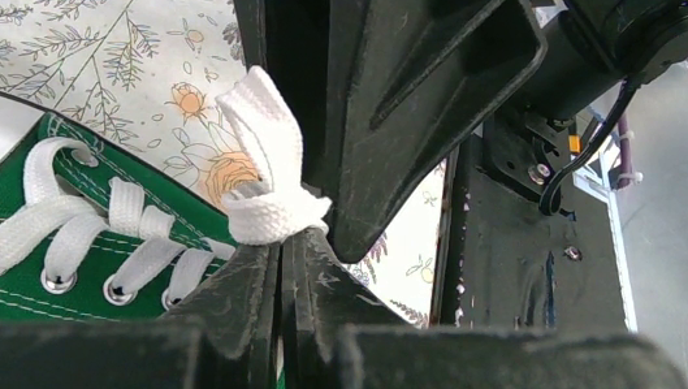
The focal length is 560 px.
Input: How far is the surface at column 70, row 233 from where the picture was taken? Round it. Reply in plain English.
Output: Estimated at 16 centimetres.
Input: Based on this photo, what's the distance between the surface at column 66, row 299 and the surface at column 621, row 63? Round it. Reply in plain English.
Output: Estimated: 34 centimetres.
Input: how far apart the surface at column 99, row 129 and the surface at column 323, row 43
Round it. Reply in plain English.
Output: The distance is about 13 centimetres.
Input: Camera-to-surface at column 621, row 63 range? Round it. Reply in plain English.
Output: The surface at column 621, row 63 sits about 35 centimetres away.
